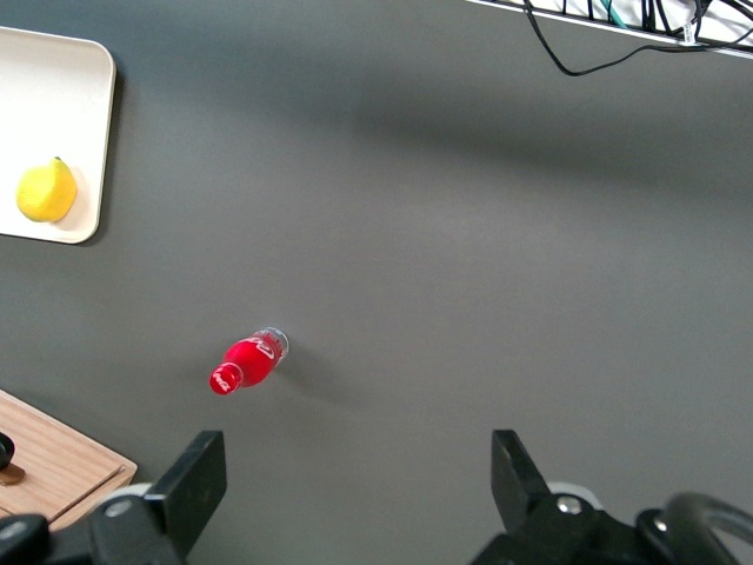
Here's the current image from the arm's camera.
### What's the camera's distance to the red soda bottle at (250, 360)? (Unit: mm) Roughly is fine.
536 millimetres.

